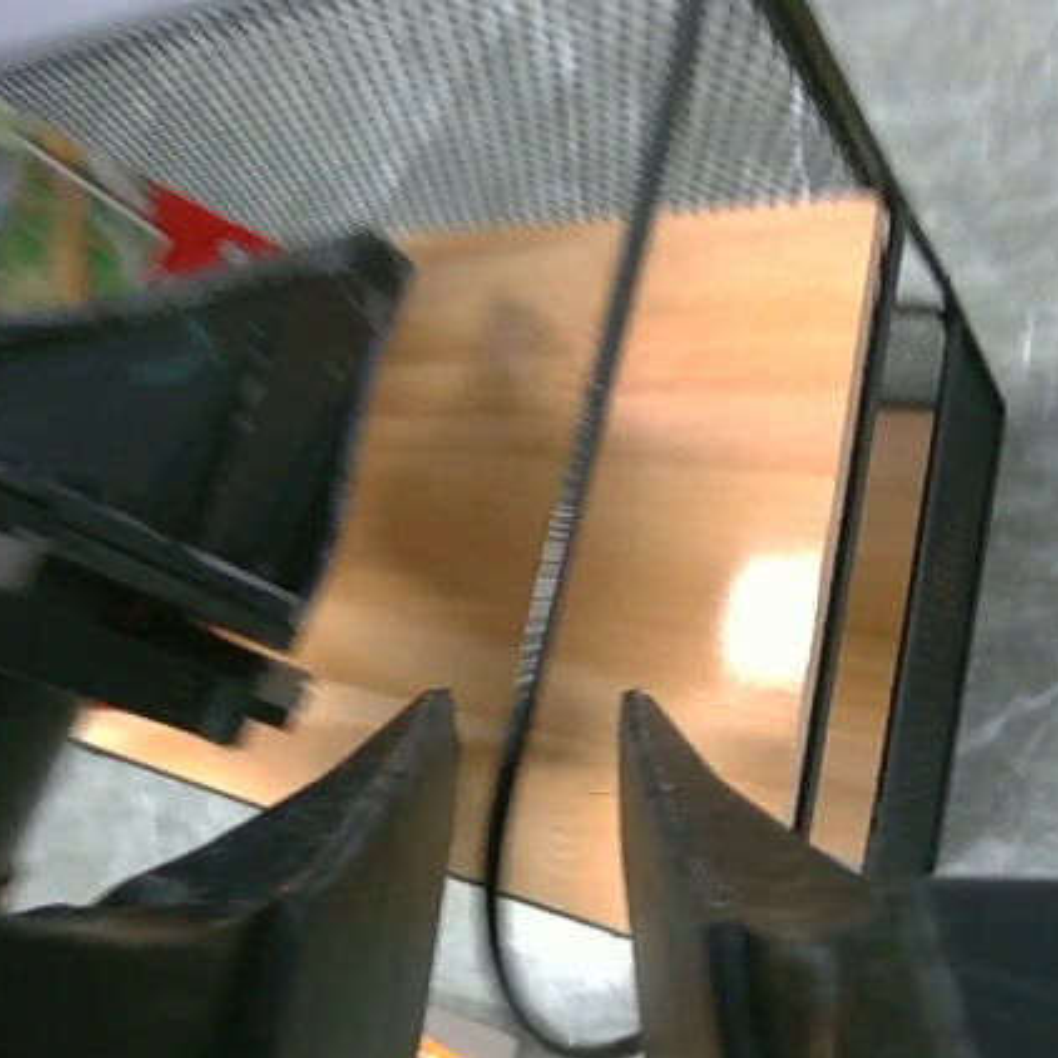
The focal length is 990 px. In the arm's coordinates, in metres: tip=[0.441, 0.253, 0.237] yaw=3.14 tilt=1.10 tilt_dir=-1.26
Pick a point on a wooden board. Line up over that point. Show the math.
Wooden board: at (690, 607)
Going straight down, the gripper lands at: (886, 726)
Offset right in the picture ~ 0.001 m
Offset up in the picture ~ 0.023 m
Picture right, in the arm's axes = (cos(yaw), sin(yaw)) = (cos(3.14), sin(3.14)) = (-1.000, 0.002)
Picture up, in the arm's axes = (-sin(yaw), cos(yaw)) = (-0.002, -1.000)
Move = offset right * picture right + offset up * picture up = 0.001 * (-1.000, 0.002) + 0.023 * (-0.002, -1.000) = (-0.001, -0.023) m
New position = tip + move = (0.441, 0.253) + (-0.001, -0.023) = (0.440, 0.230) m
Distance to move = sqrt((-0.001)**2 + (-0.023)**2) = 0.023 m
Already lined up (within 0.02 m)? 0.023 >= 0.02, so no
